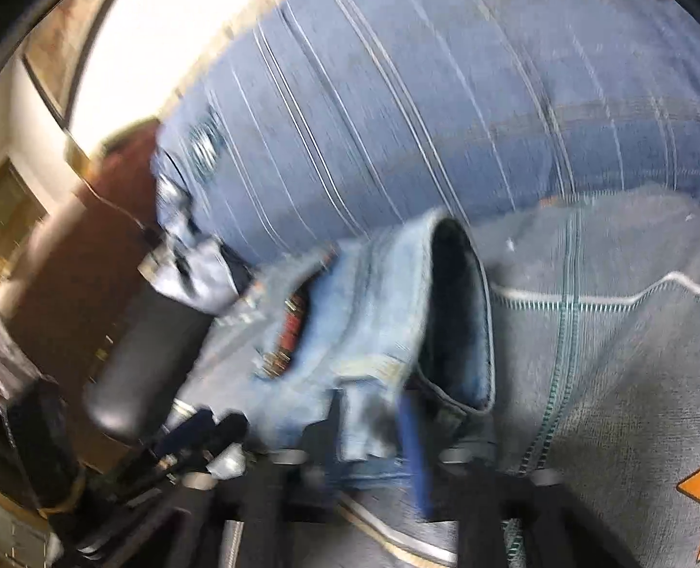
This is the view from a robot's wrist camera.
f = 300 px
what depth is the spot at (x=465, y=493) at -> 2.1 inches
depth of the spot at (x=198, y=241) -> 23.8 inches
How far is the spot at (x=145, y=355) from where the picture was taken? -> 19.1 inches
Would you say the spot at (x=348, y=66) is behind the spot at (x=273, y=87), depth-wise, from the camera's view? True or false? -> False
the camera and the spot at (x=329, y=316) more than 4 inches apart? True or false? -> True
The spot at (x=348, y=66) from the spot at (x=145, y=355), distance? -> 24.0 inches
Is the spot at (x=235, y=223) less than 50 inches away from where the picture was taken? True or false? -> True
